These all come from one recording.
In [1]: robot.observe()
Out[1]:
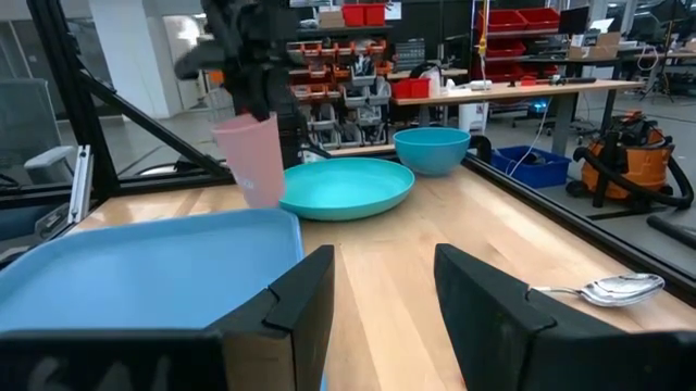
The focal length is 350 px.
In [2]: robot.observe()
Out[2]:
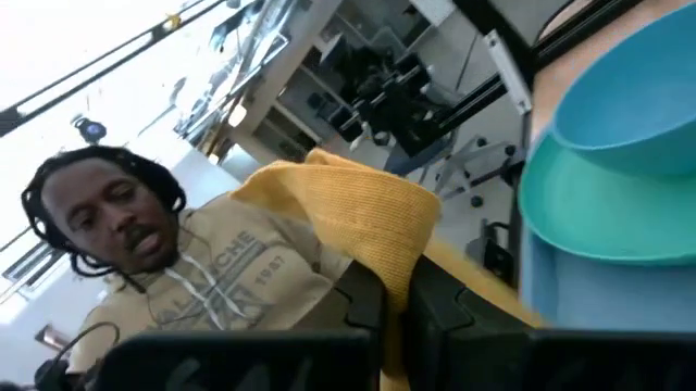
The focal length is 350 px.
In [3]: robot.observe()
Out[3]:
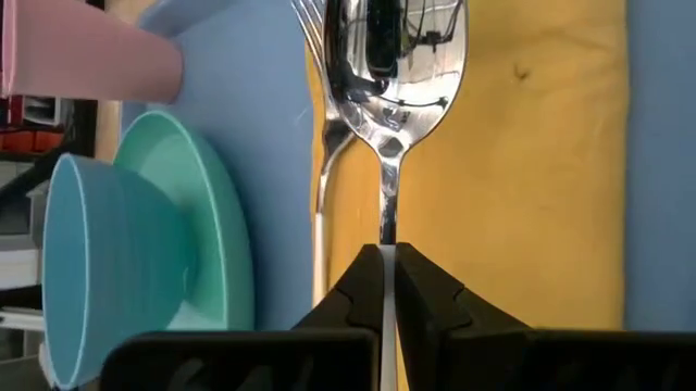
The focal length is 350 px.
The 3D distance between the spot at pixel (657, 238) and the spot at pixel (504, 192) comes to 0.042 m.
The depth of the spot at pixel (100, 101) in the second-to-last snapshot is 3.585 m.
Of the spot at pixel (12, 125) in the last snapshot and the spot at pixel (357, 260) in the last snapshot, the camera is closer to the spot at pixel (357, 260) in the last snapshot.
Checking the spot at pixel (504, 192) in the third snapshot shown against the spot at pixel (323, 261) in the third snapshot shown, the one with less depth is the spot at pixel (504, 192) in the third snapshot shown.
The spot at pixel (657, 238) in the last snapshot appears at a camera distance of 0.096 m.
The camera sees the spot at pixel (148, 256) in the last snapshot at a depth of 0.224 m.
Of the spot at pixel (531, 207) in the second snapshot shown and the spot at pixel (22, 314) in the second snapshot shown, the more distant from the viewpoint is the spot at pixel (22, 314) in the second snapshot shown.
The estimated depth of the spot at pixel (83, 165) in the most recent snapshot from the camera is 0.220 m.
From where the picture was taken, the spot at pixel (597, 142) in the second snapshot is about 0.321 m away.
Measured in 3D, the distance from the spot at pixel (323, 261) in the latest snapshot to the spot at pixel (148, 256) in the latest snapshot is 0.128 m.
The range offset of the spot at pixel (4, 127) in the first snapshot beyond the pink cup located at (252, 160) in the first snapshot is 1.214 m.
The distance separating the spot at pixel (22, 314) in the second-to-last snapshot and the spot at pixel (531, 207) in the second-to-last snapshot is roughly 4.122 m.
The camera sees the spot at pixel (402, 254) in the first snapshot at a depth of 0.440 m.
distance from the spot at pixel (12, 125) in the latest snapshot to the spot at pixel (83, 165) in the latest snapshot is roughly 2.509 m
